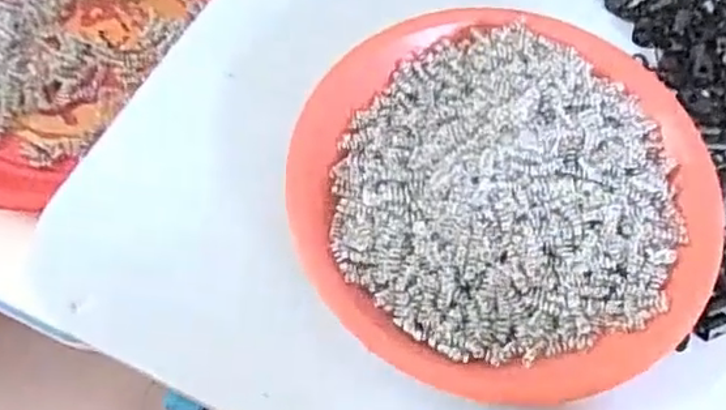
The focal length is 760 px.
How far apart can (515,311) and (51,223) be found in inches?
8.26

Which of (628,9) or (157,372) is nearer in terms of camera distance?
(157,372)

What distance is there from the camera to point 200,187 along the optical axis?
372mm

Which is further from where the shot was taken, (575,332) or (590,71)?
(590,71)

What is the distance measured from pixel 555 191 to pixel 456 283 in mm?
66

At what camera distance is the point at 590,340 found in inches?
12.74

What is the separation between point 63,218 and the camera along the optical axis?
13.82 inches

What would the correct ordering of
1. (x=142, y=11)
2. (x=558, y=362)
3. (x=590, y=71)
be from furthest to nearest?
(x=142, y=11), (x=590, y=71), (x=558, y=362)

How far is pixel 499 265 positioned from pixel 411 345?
5.3 centimetres

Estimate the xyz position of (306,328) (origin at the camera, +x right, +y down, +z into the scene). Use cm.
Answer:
(-2.6, 5.7, 35.2)

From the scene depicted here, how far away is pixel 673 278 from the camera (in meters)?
0.331

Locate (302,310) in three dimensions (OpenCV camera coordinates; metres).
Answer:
(-0.028, 0.049, 0.357)

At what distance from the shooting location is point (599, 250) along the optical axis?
0.339 meters

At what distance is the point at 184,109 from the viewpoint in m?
0.379

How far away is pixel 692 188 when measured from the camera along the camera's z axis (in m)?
0.347

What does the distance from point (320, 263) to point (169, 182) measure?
0.093 m

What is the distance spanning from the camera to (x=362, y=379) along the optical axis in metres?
0.341

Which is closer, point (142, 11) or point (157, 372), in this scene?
point (157, 372)

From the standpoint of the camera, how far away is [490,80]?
0.362 meters

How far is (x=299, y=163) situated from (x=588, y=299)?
143 mm

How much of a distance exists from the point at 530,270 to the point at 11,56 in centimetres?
33.8

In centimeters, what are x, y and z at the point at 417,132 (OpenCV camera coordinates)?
(2.6, -3.5, 35.9)

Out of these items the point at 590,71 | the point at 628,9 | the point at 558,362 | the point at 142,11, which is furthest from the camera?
the point at 142,11
